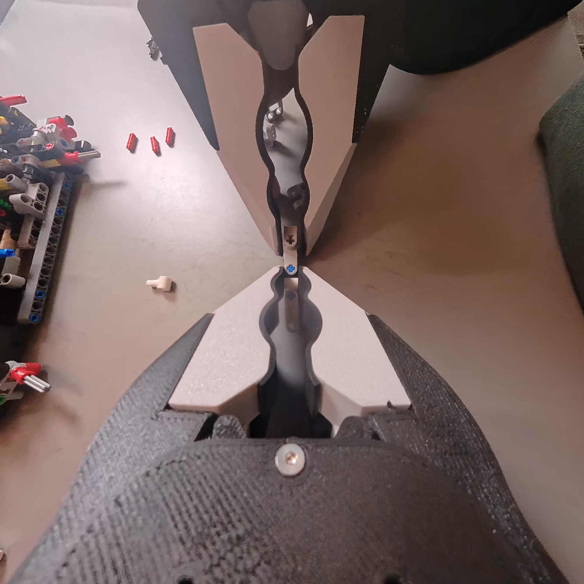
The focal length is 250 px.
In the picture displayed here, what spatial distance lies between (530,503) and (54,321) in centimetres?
28.4

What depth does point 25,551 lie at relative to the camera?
12.7 centimetres

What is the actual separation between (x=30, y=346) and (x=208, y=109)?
186 millimetres

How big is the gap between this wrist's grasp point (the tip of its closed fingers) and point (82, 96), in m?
0.27

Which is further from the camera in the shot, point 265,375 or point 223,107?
point 223,107

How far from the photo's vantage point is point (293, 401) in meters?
0.14

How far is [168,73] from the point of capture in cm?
22.7

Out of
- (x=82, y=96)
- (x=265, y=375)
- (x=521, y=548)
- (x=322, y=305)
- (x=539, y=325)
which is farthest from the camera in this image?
(x=82, y=96)

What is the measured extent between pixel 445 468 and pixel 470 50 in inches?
10.83

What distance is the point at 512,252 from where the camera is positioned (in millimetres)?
146

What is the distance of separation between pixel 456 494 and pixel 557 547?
12.8cm

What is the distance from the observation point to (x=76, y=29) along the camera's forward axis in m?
0.26

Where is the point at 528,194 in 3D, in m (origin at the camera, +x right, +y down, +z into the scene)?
(0.150, -0.062, 0.156)

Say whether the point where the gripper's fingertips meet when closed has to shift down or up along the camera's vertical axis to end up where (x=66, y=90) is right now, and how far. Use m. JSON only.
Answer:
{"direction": "up", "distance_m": 0.180}

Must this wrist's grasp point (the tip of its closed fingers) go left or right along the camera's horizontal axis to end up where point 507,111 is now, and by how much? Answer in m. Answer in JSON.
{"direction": "right", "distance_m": 0.154}

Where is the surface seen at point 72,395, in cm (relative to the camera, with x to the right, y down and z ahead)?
(-13.4, 6.3, 14.9)

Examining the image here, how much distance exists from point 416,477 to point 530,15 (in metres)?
0.32

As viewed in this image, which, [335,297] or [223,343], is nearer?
[223,343]

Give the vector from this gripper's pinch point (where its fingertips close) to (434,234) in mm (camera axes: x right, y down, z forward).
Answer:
(90, -22, 2)

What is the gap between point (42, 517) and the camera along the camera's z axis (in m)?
0.13

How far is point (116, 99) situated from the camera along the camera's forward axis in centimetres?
22.5

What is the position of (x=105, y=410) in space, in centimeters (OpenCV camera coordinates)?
(-11.0, 7.0, 14.5)

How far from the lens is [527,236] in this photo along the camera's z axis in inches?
5.82

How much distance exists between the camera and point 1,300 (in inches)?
6.22

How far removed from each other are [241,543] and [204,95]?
0.14m

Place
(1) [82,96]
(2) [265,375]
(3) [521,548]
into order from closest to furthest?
(3) [521,548] < (2) [265,375] < (1) [82,96]

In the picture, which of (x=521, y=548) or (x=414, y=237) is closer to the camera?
(x=521, y=548)
